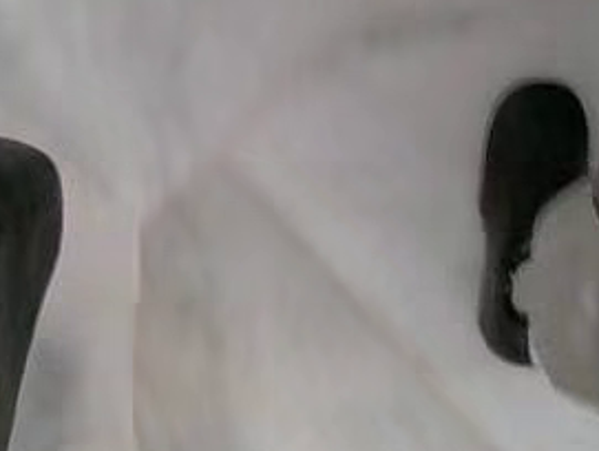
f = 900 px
From where the picture was taken, the spot at pixel (173, 295) is about 689mm away.
The camera sees the spot at pixel (116, 328) at a depth of 697mm.
In this image, the depth of the spot at pixel (489, 116) is roughly 638mm.
The estimated depth of the spot at pixel (339, 166) from the camera is 657mm.
The picture puts the spot at pixel (536, 54) at a depth of 613mm.
